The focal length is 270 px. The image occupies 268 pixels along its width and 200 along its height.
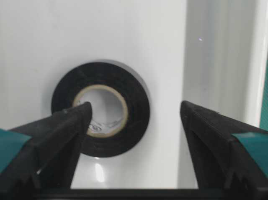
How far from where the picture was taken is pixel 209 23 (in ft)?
0.535

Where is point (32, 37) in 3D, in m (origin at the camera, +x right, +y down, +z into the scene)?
(-0.068, -0.043, 0.186)

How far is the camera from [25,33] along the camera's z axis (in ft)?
0.610

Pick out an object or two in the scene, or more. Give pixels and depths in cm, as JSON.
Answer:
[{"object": "tape", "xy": [101, 109], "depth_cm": 19.4}]

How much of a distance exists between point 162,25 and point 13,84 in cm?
11.5

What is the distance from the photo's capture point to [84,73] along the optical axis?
0.169 metres

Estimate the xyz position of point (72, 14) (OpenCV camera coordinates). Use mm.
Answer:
(-39, -57, 180)

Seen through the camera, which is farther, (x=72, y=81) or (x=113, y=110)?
(x=113, y=110)

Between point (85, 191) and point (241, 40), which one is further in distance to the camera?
point (241, 40)

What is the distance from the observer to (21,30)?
18.6cm

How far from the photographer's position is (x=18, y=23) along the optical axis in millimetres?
185

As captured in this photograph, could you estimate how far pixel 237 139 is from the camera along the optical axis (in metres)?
0.087

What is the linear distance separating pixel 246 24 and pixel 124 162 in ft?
0.408

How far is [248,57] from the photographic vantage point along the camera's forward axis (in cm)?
13.6

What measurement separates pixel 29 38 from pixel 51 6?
0.088ft

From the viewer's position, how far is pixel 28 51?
18.8 centimetres

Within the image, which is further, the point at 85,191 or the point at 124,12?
the point at 124,12
